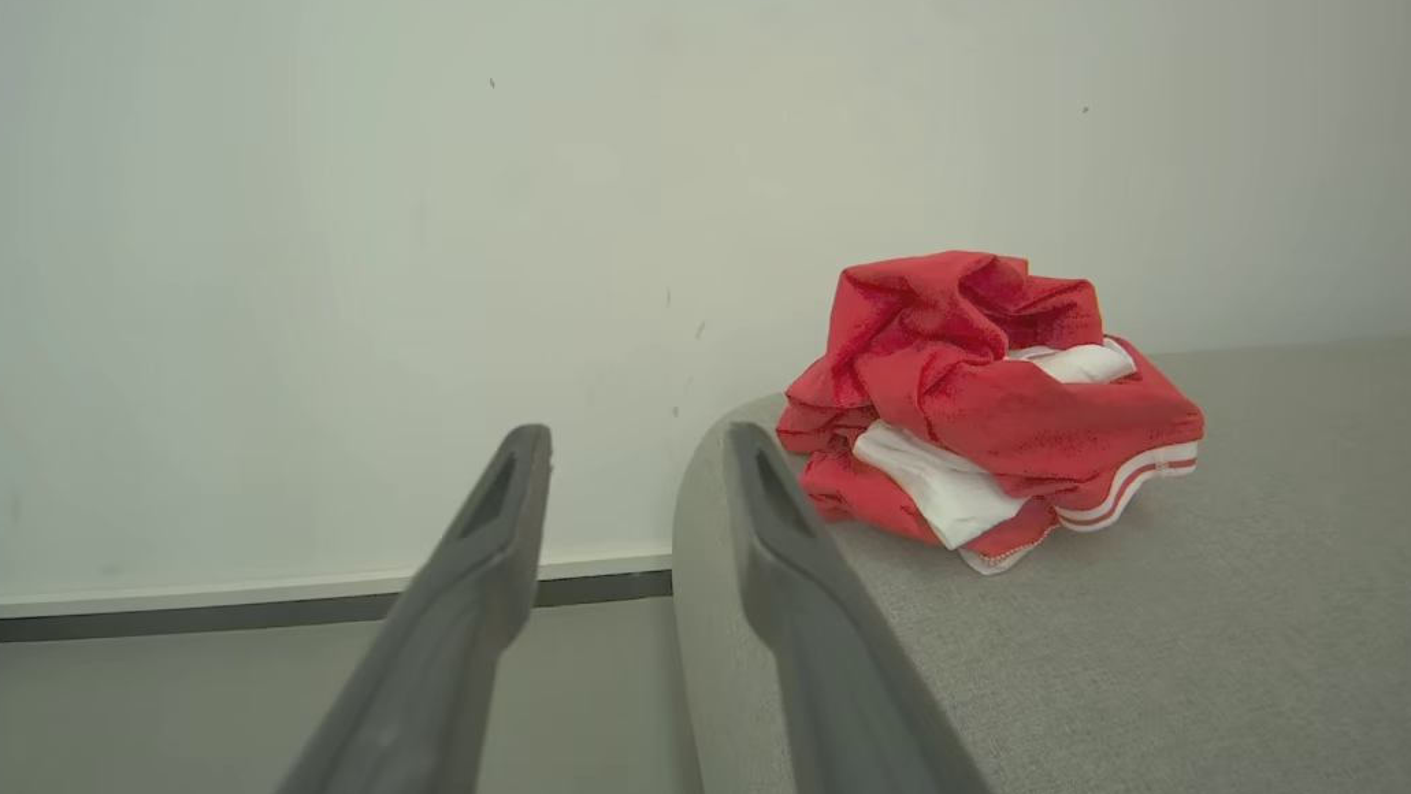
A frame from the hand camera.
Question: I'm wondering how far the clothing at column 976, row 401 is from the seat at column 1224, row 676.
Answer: 5.8 in.

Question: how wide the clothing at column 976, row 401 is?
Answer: 7.1 in.

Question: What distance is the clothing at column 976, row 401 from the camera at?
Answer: 12.1 in.

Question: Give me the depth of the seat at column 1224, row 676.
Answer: 10.3 in.

